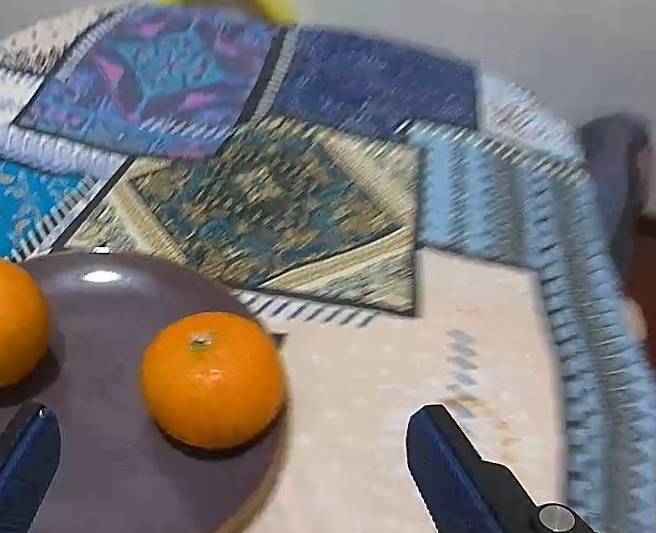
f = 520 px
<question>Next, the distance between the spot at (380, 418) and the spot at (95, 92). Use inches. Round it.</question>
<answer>~15 in</answer>
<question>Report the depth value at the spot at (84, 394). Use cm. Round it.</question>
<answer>~23 cm</answer>
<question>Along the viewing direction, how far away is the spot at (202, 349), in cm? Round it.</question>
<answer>~21 cm</answer>
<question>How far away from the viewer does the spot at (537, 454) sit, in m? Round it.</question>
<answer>~0.25 m</answer>
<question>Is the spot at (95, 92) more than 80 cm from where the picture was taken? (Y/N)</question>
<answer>N</answer>
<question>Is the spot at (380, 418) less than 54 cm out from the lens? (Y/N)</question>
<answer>Y</answer>
